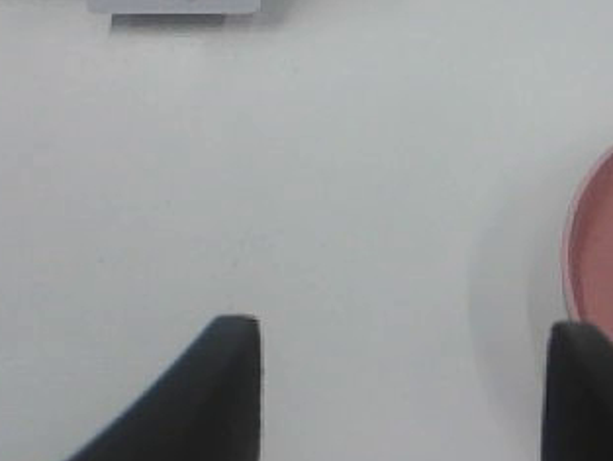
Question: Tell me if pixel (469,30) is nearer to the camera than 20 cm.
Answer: nope

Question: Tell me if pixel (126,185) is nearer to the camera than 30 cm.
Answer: nope

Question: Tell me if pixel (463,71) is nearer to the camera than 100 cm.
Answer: yep

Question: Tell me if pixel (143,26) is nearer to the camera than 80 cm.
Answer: yep

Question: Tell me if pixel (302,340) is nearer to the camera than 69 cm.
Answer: yep

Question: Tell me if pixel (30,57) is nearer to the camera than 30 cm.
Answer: nope

